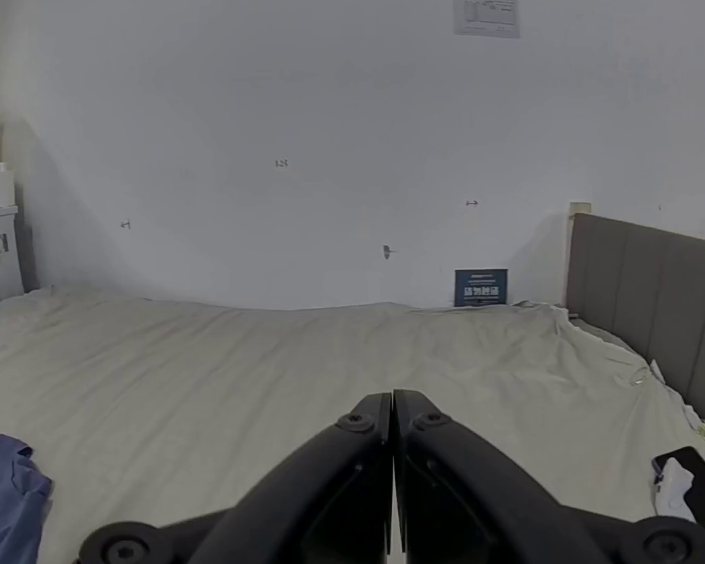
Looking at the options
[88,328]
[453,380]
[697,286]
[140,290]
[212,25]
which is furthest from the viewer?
[140,290]

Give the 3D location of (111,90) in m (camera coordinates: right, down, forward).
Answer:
(-0.955, -0.686, 1.160)

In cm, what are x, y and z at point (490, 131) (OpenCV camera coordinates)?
(42.5, -46.5, 106.3)

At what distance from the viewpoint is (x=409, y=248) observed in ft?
3.897

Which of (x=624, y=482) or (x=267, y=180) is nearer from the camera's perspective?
(x=624, y=482)

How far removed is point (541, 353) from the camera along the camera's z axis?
771 mm

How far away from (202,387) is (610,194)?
1.315 m

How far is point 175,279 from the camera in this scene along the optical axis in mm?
1309

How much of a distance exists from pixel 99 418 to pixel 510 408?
728 millimetres

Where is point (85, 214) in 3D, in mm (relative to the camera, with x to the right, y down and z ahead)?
(-1091, -231, 1298)

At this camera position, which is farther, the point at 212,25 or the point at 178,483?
the point at 212,25

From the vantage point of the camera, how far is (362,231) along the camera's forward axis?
3.905 ft

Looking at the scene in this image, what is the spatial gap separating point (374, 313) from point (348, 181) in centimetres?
41.4

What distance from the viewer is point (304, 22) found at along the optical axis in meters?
1.034

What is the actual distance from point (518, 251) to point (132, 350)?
1157 mm

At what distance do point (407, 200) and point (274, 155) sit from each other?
0.449 m

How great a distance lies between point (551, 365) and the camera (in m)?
0.711

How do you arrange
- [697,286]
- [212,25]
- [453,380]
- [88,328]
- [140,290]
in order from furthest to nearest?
[140,290], [212,25], [88,328], [453,380], [697,286]

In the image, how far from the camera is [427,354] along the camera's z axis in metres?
0.847

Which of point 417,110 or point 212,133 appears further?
point 212,133

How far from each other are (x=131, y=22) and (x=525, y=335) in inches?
67.63

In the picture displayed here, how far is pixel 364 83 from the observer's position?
1.070m

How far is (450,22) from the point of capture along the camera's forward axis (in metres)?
0.982
